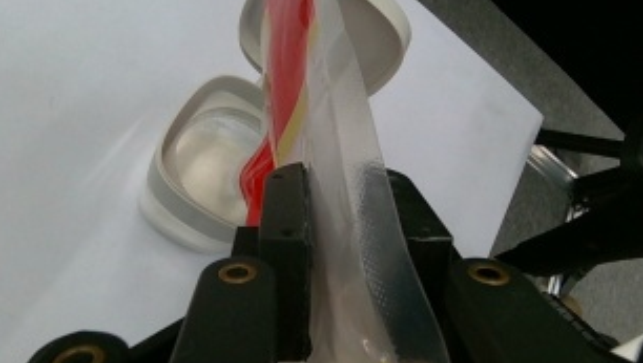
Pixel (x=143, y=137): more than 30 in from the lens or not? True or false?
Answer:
false
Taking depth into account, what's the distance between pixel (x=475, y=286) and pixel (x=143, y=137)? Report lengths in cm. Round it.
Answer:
28 cm
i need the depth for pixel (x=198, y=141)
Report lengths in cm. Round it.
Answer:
29 cm
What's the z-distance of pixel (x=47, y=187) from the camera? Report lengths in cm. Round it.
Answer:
27 cm
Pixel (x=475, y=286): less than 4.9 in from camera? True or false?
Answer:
true
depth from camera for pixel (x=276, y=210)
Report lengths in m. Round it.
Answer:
0.09 m
